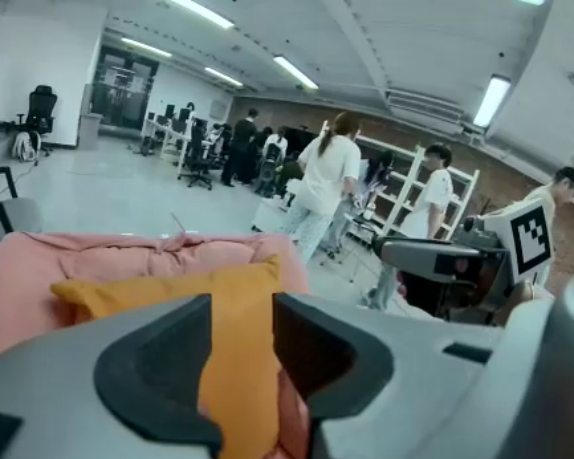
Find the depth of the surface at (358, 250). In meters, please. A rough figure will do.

3.5

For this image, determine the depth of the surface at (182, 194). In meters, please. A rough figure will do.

2.7

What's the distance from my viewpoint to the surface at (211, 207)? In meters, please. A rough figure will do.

2.7

